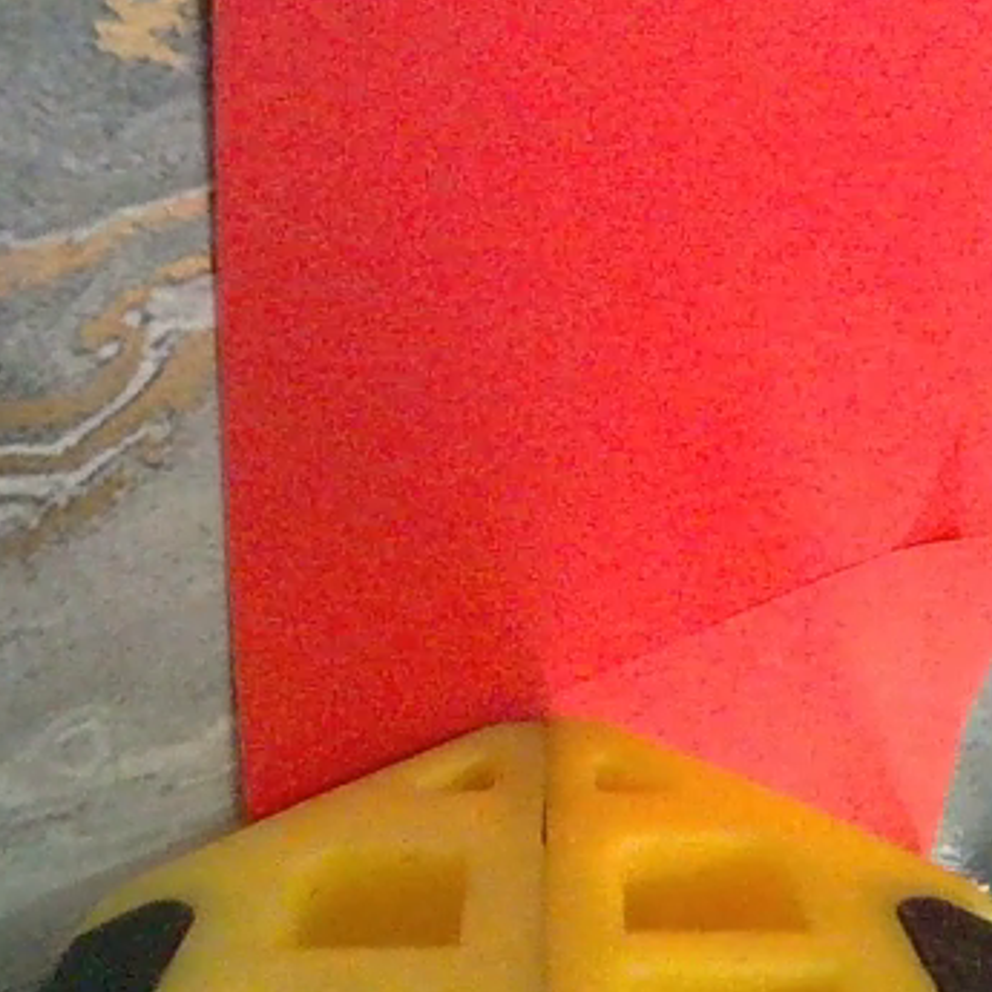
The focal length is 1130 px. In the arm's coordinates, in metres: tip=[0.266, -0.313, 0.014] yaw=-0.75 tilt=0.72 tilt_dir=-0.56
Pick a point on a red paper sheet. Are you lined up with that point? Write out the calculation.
Red paper sheet: at (668, 15)
Where the gripper would land if it went straight down: (526, 778)
Error right in the image: about 0.011 m
Error up in the image: about 0.060 m
Image right, in the arm's axes = (cos(yaw), sin(yaw)) = (cos(-0.75), sin(-0.75)) = (0.732, -0.682)
Image up, in the arm's axes = (-sin(yaw), cos(yaw)) = (0.682, 0.732)
Move = error right * image right + error up * image up = 0.011 * (0.732, -0.682) + 0.060 * (0.682, 0.732) = (0.049, 0.036) m
Target = tip + move = (0.266, -0.313) + (0.049, 0.036) = (0.315, -0.277) m
Distance to move = sqrt(0.049^2 + 0.036^2) = 0.061 m
Lined up (within 0.02 m)? 0.061 >= 0.02, so no
